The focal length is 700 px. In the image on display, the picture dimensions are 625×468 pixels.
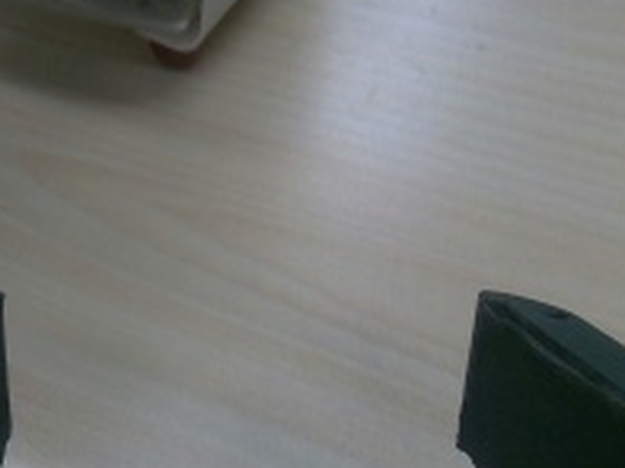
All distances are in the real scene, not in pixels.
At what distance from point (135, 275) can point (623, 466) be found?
12.5 centimetres

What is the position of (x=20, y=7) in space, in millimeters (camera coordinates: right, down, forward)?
(-107, -84, 246)

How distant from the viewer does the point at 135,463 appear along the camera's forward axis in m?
0.141

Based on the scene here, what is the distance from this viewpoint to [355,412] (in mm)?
158

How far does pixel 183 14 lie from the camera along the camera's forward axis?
203 millimetres

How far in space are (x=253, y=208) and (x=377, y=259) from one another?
3.6 cm

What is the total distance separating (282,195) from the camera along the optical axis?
0.655 feet

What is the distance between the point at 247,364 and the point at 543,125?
0.427ft

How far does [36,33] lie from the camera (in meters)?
0.237

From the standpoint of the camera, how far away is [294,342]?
6.60 inches

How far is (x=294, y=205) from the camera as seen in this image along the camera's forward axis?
0.198 meters

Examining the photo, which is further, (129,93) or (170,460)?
(129,93)

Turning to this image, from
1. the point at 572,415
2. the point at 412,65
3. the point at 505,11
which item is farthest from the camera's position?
the point at 505,11

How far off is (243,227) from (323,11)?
0.113m

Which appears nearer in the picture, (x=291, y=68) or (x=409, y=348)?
(x=409, y=348)

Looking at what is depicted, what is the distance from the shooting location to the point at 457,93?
0.242m

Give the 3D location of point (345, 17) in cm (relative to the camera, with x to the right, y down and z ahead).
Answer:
(1.0, -7.8, 26.5)

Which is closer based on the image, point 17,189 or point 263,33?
point 17,189

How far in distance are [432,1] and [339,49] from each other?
0.163 ft

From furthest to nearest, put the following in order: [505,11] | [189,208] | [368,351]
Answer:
[505,11], [189,208], [368,351]

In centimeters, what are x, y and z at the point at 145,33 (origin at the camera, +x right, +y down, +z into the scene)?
(-5.1, -6.2, 21.1)

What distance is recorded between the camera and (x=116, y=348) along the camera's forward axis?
6.22 inches

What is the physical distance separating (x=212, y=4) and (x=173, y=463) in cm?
13.3
